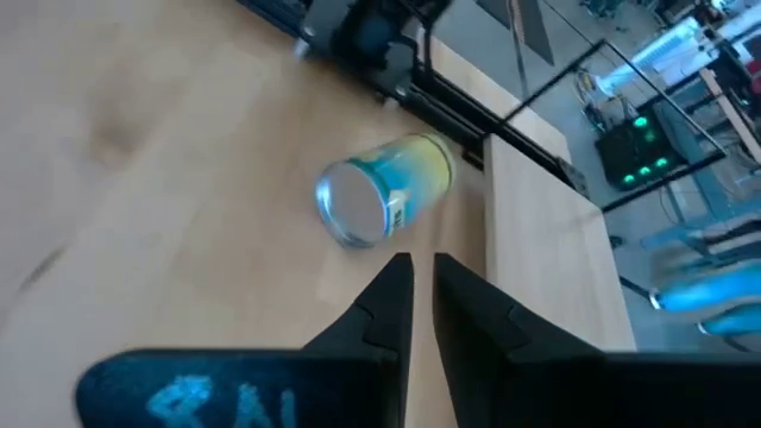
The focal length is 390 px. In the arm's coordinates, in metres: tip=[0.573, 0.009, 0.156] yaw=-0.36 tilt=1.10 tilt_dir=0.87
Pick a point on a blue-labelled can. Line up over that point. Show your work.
Blue-labelled can: pixel (378, 186)
Going straight down, the gripper lands at: (243, 385)
Offset right in the image ≈ 0.046 m
Offset up in the image ≈ 0.120 m
Image right, in the arm's axes = (cos(yaw), sin(yaw)) = (cos(-0.36), sin(-0.36)) = (0.936, -0.352)
Image up, in the arm's axes = (-sin(yaw), cos(yaw)) = (0.352, 0.936)
Move = offset right * image right + offset up * image up = 0.046 * (0.936, -0.352) + 0.120 * (0.352, 0.936) = (0.085, 0.096) m
Goal = tip + move = (0.573, 0.009) + (0.085, 0.096) = (0.658, 0.105) m
Length of the move = sqrt(0.085^2 + 0.096^2) = 0.128 m
Lined up to begin with (within 0.02 m)? 0.128 >= 0.02, so no
